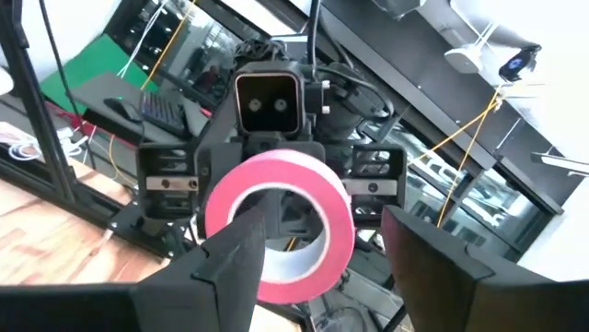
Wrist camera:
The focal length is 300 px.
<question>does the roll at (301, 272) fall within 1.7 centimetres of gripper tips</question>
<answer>no</answer>
